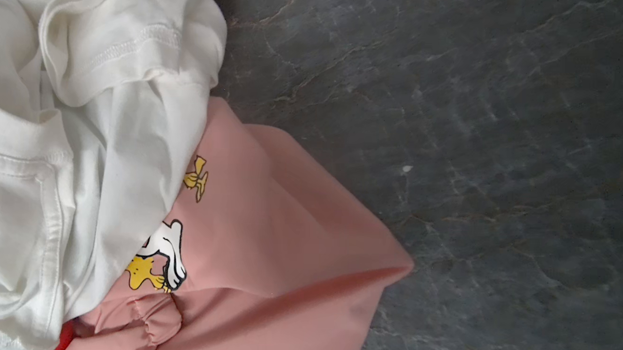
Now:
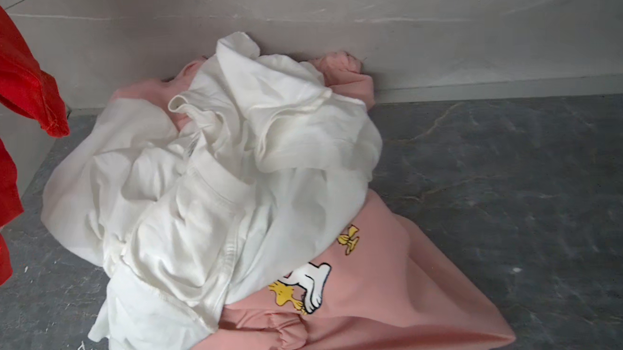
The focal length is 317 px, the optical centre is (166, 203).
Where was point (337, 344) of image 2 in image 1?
[216, 321]
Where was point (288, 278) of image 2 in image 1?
[146, 247]
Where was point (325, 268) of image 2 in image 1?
[176, 227]
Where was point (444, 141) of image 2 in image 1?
[313, 9]
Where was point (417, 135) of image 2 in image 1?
[282, 9]
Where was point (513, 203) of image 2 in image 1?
[397, 75]
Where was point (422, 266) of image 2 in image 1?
[293, 198]
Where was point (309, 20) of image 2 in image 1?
out of view
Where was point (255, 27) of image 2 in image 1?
out of view
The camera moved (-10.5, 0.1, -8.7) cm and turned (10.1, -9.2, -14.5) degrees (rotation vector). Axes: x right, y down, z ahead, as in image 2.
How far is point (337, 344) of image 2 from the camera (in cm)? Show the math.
Same point in image 1: (216, 321)
Lens distortion: small, but non-square pixels can throw off triangulation
Depth: about 25.9 cm
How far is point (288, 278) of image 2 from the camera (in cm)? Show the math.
Same point in image 1: (146, 247)
Lens distortion: small
Corrected for the turn = (146, 247) rotated by (-10.1, 9.2, 14.5) degrees = (179, 305)
Shift in x = 179 - 288 = -109 px
Pixels from centre = 179 - 166 = 13 px
Depth = (focal length * move right - pixels from centre * move ahead) / shift = (317 * (-10.5) - 13 * (-8.7)) / (-109) = (-3328.5 - (-113.1)) / (-109) = -3215.4 / (-109) = 29.5 cm
